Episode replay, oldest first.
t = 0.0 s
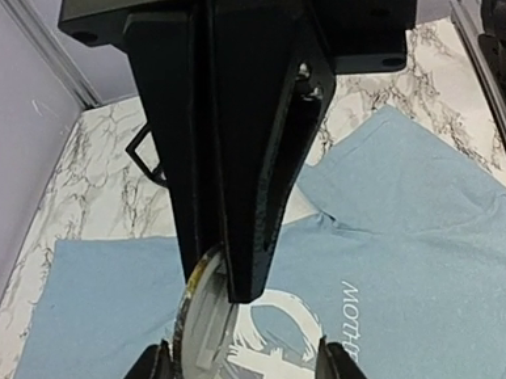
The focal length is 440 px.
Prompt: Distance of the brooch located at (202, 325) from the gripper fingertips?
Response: 1.5 cm

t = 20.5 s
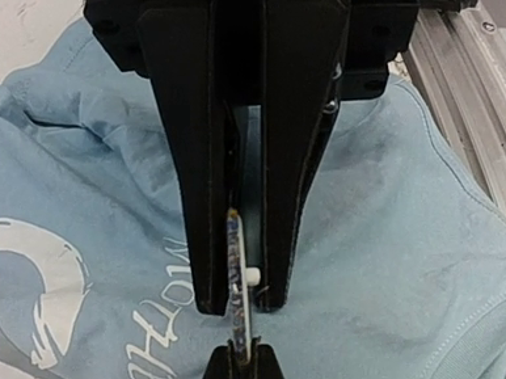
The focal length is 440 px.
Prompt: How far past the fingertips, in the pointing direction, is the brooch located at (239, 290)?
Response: 0.9 cm

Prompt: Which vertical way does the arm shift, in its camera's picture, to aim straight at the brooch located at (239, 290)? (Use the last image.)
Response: up

